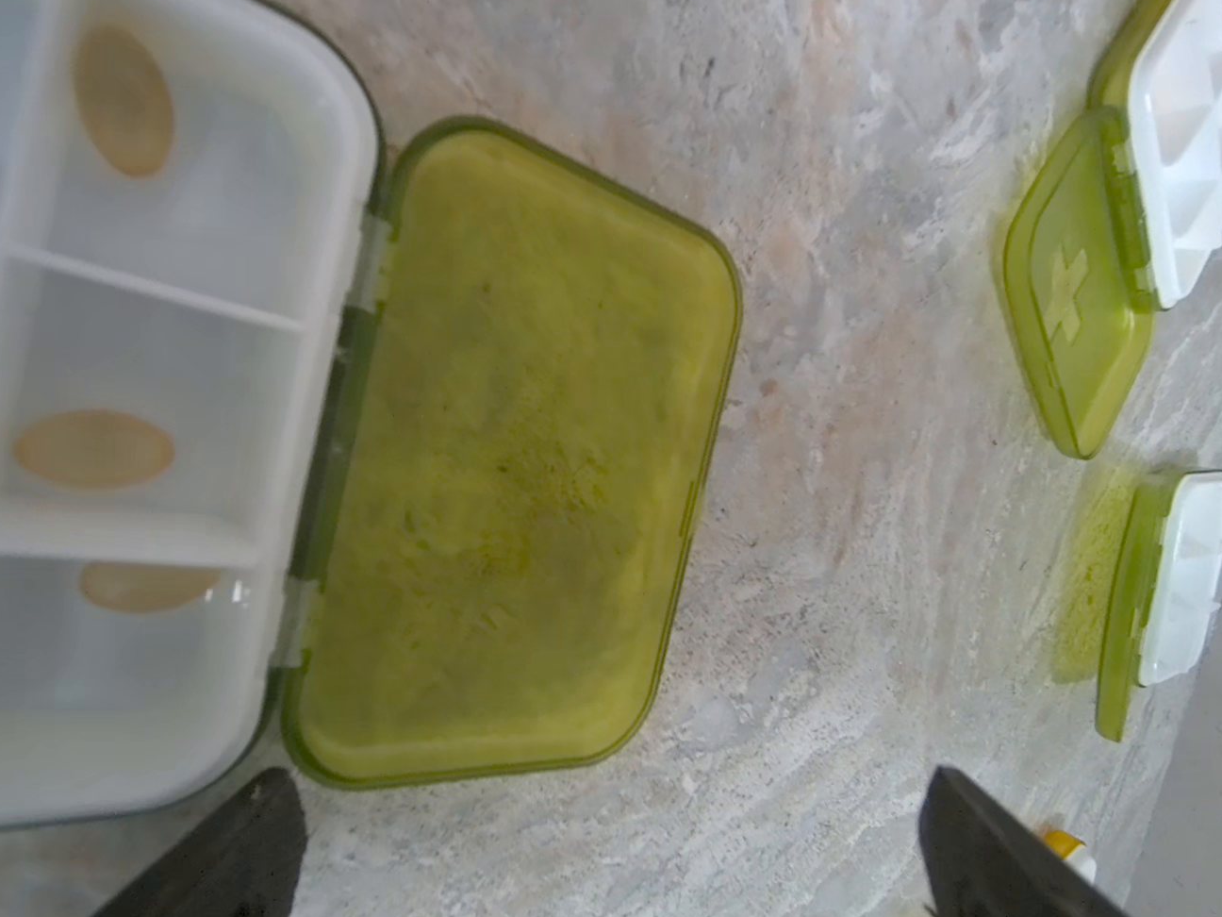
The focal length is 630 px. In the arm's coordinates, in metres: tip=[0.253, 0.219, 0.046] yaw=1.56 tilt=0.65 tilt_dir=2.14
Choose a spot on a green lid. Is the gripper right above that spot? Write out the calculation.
Green lid: pixel (530, 386)
Where the gripper would land: (508, 689)
Error right in the image: about 0.004 m
Error up in the image: about 0.055 m
Image right, in the arm's axes = (cos(yaw), sin(yaw)) = (cos(1.56), sin(1.56)) = (0.011, 1.000)
Image up, in the arm's axes = (-sin(yaw), cos(yaw)) = (-1.000, 0.011)
Move = error right * image right + error up * image up = 0.004 * (0.011, 1.000) + 0.055 * (-1.000, 0.011) = (-0.055, 0.005) m
Target = tip + move = (0.253, 0.219) + (-0.055, 0.005) = (0.198, 0.224) m
Length of the move = sqrt((-0.055)^2 + 0.005^2) = 0.055 m
Lined up (within 0.02 m)? 0.055 >= 0.02, so no
